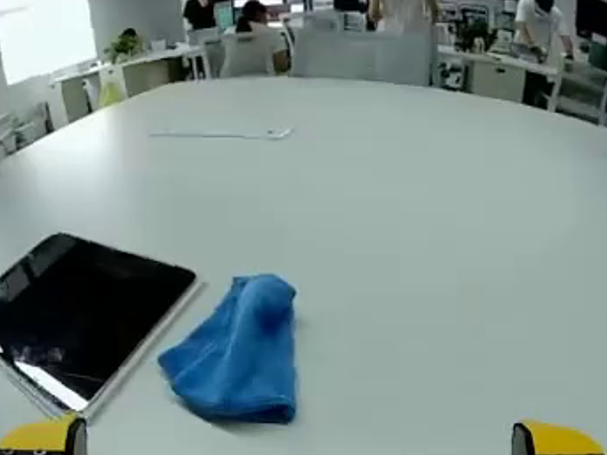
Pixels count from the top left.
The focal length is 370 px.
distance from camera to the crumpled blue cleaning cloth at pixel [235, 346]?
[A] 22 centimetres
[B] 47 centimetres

[A] 22 centimetres

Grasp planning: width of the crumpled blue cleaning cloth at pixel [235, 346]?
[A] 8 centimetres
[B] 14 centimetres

[A] 8 centimetres

